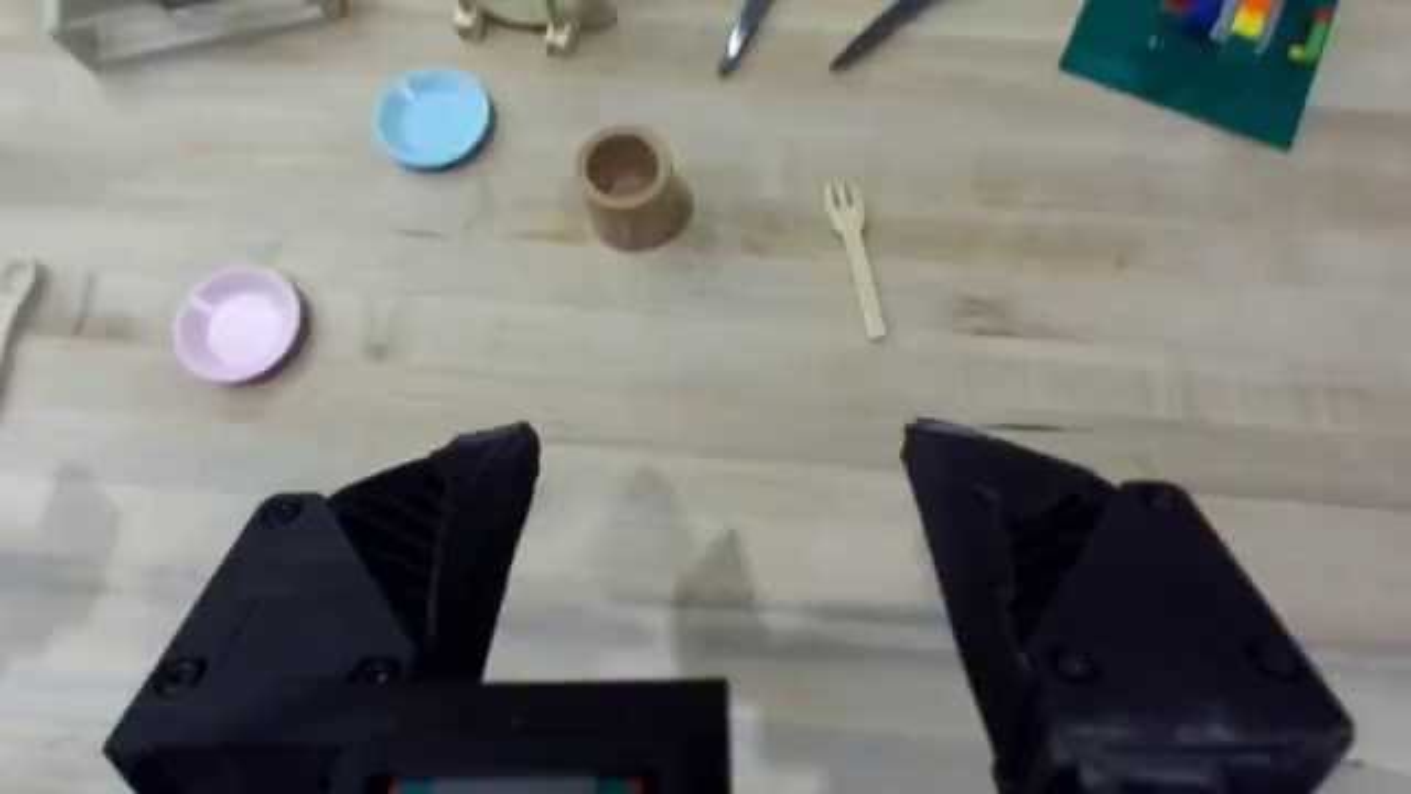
Kindly provide the distance between the pink plate seen at (239, 325) and the tan cup seen at (633, 188). Reply in plain English.
The distance is about 26.7 cm.
I'd like to know the width of the pink plate. Reply in plain English.
Looks like 8.5 cm.
What is the distance between the camera and the tan cup? Reply in plain English.
Maybe 51.2 cm.
What depth would a depth sensor at the camera report for the pink plate? Reply in plain English.
Roughly 51.5 cm from the viewpoint.
